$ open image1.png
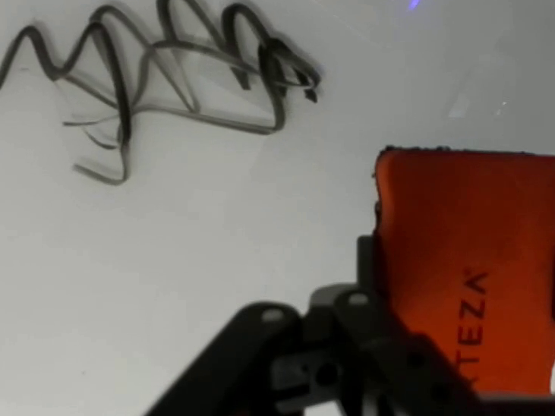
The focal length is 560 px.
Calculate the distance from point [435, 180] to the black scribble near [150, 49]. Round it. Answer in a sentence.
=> I'd say 6in.
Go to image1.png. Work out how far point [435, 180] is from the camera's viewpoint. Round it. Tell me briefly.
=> Close to 6in.
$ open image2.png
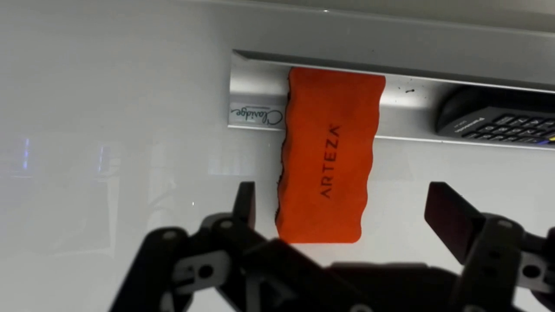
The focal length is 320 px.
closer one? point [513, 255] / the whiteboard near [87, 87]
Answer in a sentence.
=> The closer one is point [513, 255].
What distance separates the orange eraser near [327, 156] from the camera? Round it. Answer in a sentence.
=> That's 7in.
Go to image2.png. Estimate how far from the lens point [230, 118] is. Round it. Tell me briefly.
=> 9in from the camera.
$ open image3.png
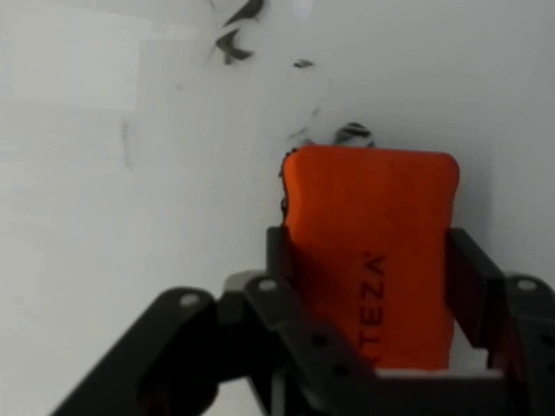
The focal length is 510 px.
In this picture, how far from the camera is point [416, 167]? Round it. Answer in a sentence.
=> It's about 6in away.
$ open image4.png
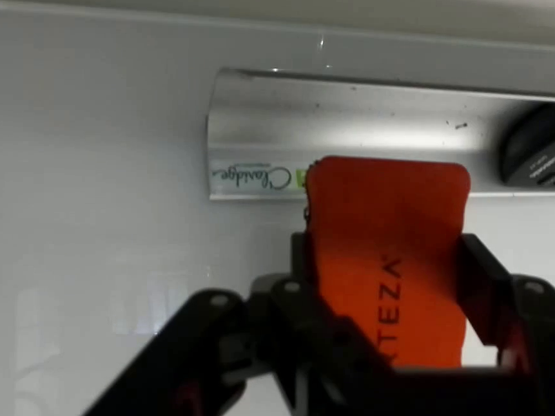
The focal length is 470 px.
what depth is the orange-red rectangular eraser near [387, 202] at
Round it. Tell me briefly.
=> About 6in from the camera.
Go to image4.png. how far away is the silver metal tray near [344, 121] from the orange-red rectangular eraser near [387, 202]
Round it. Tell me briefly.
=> ~3in
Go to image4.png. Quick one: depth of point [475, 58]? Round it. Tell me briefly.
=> About 11in from the camera.
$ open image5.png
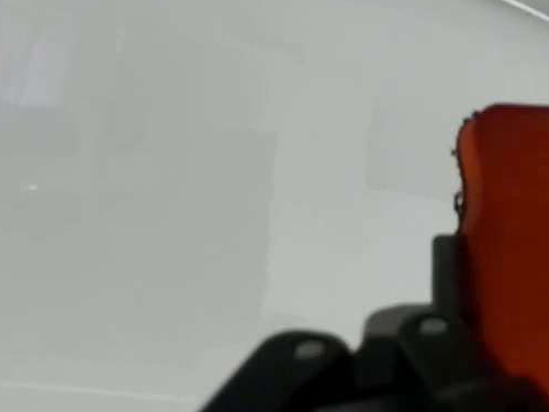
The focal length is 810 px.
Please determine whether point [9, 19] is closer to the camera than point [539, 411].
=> No
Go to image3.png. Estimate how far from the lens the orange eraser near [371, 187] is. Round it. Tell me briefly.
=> About 6in from the camera.
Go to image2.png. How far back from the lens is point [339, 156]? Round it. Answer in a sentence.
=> The camera is 7in from point [339, 156].
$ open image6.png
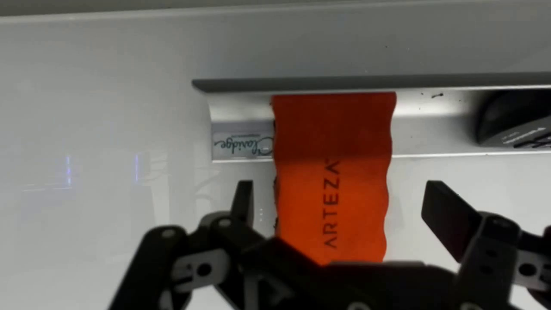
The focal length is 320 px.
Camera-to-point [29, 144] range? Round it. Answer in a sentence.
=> Point [29, 144] sits about 8in away.
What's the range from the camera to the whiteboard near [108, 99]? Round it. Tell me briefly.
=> 8in, roughly.
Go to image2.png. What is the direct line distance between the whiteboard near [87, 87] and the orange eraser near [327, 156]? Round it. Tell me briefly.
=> Close to 7in.
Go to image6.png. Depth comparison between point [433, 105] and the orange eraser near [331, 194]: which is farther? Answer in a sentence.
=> Point [433, 105] lies farther out.
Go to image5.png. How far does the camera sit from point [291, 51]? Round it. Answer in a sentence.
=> Point [291, 51] sits about 12in away.
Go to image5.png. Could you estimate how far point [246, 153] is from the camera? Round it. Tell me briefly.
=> Maybe 12in.
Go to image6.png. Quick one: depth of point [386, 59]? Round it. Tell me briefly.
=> About 8in.
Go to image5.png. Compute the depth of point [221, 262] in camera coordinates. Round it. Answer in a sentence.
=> It's roughly 13in from the lens.
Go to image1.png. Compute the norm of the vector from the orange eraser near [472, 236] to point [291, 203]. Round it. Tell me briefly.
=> Looks like 4in.
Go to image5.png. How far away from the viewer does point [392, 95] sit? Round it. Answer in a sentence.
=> It's roughly 12in from the lens.
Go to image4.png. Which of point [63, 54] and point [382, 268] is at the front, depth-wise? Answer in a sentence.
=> It looks like point [382, 268] is nearer.
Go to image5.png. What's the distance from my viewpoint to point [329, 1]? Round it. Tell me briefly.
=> About 12in.
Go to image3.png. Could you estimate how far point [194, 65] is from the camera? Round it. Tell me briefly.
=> Looks like 7in.
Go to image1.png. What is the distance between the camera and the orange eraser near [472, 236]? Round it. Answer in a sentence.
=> It's 6in away.
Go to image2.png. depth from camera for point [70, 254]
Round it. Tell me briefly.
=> Somewhere near 9in.
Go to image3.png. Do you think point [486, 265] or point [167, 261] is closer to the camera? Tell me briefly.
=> point [486, 265]
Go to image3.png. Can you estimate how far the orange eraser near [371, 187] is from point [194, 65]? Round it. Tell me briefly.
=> Straight line: 3in.
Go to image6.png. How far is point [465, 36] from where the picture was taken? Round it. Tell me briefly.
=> 8in.
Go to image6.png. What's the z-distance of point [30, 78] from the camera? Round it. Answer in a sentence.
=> It's roughly 8in from the lens.
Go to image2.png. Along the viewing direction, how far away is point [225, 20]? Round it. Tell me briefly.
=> 9in from the camera.
